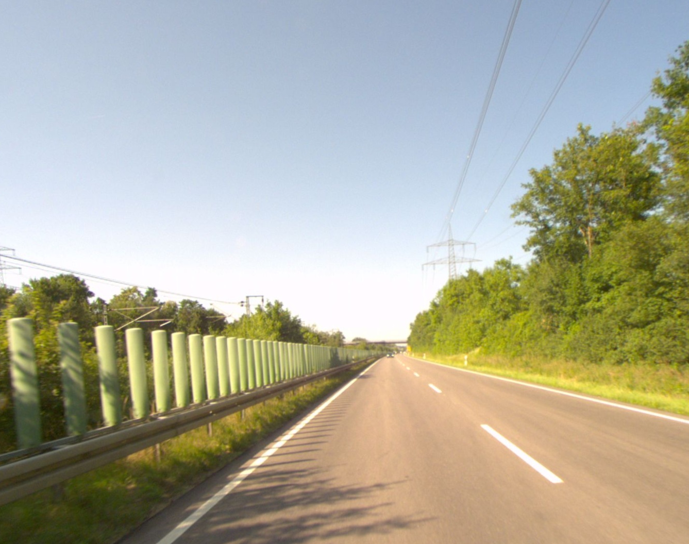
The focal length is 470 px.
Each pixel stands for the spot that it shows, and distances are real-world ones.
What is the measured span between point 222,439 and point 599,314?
807 inches

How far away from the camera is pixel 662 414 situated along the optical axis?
951cm

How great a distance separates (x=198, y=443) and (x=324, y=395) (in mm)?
9647

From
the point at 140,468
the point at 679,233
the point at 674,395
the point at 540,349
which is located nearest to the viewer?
the point at 140,468

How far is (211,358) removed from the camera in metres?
8.96

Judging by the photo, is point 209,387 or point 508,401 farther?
point 508,401

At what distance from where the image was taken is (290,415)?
481 inches

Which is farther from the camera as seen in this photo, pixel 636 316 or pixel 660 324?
pixel 636 316

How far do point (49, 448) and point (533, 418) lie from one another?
9.54 meters

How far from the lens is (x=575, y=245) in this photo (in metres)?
26.7

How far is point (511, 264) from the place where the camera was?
159ft

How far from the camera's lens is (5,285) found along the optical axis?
55.1 m

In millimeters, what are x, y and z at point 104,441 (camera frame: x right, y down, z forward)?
(-2812, 2015, 5534)

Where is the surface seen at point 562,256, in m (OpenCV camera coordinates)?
(13.46, -0.87, 28.32)

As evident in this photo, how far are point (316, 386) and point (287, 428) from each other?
9212 mm

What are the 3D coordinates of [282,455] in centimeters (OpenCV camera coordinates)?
(-102, 305, 749)

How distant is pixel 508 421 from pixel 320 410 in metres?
5.66

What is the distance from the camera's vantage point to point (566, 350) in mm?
24748

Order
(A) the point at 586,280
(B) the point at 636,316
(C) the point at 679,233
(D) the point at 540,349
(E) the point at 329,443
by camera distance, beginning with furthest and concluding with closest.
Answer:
(D) the point at 540,349 > (A) the point at 586,280 > (B) the point at 636,316 > (C) the point at 679,233 > (E) the point at 329,443

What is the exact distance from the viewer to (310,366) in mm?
19503

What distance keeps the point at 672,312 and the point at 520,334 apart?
65.0ft

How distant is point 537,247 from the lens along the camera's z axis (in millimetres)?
31342

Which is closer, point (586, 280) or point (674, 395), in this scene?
point (674, 395)
